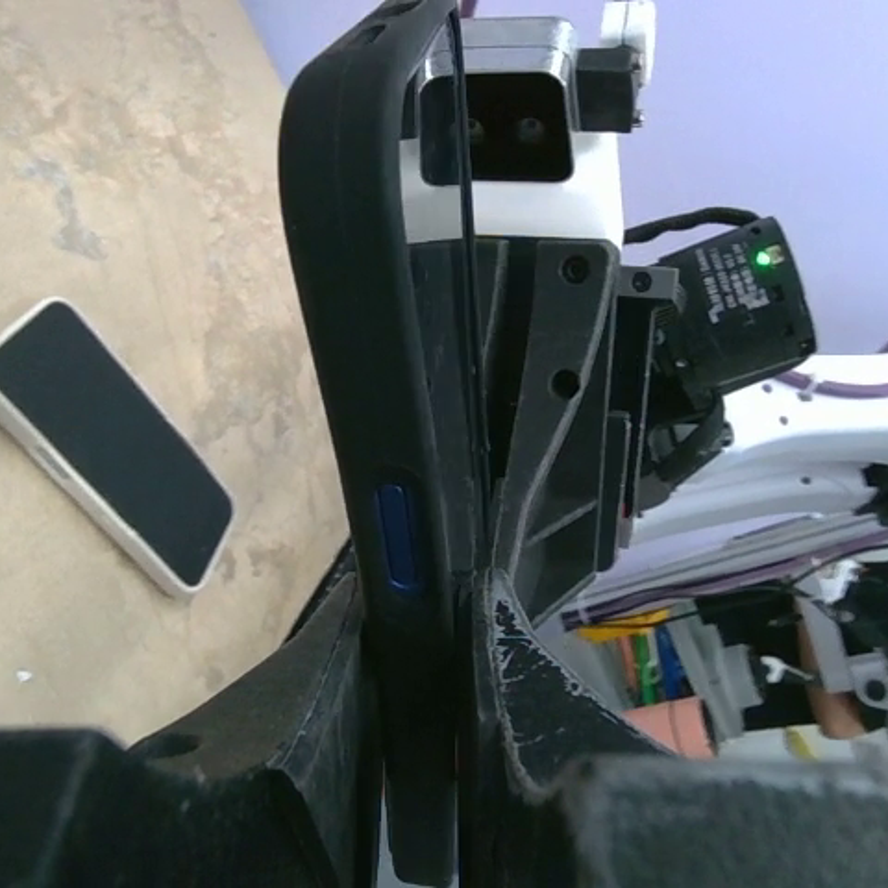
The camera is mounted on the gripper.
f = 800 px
The actual distance between the blue side button at column 396, row 513 and the phone at column 52, row 387 is close to 0.32 m.
The overall length of the phone at column 52, row 387 works out to 0.15 m.
Along the camera's viewing axis, the blue side button at column 396, row 513 is 0.09 m out.
